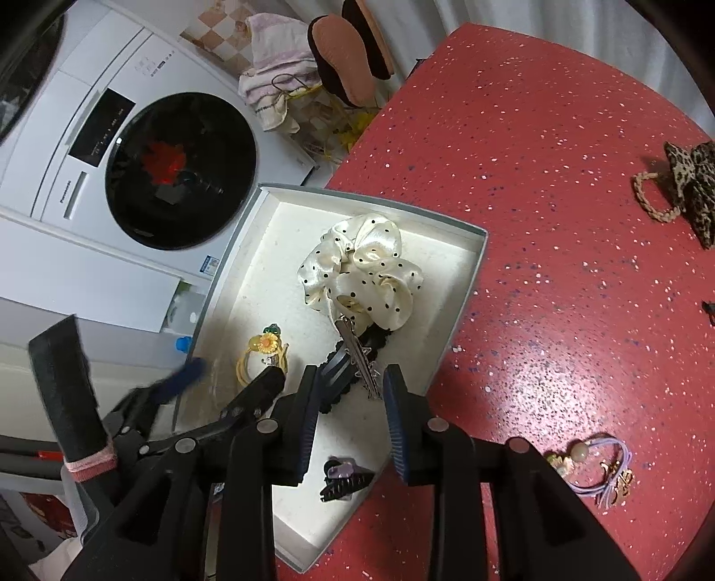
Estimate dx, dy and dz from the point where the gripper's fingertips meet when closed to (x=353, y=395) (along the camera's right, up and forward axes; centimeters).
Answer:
(0.1, -2.7, 6.0)

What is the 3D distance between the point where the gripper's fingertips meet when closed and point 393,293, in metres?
0.06

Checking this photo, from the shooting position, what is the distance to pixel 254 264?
26.2 centimetres

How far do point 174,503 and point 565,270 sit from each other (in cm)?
22.3

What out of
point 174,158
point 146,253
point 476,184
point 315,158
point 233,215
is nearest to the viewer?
point 476,184

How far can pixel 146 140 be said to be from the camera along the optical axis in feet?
1.55

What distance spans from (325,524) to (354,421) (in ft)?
0.35

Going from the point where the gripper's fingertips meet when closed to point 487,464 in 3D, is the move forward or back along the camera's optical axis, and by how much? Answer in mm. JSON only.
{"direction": "back", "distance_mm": 63}

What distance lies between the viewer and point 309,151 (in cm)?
96.3

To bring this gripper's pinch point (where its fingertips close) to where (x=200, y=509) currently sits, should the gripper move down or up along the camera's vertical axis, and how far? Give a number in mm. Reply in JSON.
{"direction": "down", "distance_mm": 20}

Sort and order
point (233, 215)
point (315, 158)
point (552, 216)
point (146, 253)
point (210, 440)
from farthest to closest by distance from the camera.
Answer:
point (315, 158) → point (233, 215) → point (146, 253) → point (552, 216) → point (210, 440)

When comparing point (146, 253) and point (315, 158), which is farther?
point (315, 158)

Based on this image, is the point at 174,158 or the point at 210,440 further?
the point at 174,158

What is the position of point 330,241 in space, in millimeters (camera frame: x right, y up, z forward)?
(-14, 44, 184)

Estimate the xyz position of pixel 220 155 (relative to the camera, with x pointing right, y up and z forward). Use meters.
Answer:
(-0.391, 0.453, 0.670)

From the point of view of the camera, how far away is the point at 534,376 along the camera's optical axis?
14.1 cm

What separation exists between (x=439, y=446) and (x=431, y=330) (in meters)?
0.11

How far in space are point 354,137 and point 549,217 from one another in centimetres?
94.9

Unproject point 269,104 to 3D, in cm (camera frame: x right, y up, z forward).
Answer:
(-18.1, 44.7, 47.1)

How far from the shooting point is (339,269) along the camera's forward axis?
0.564ft

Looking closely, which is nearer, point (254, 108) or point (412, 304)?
point (412, 304)

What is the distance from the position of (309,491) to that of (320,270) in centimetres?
17.8

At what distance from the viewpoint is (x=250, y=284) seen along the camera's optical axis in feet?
0.85

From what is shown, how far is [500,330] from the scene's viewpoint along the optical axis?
0.16m

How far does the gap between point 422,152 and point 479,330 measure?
15.6 cm

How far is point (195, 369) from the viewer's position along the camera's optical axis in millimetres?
209

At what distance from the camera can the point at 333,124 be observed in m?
0.89
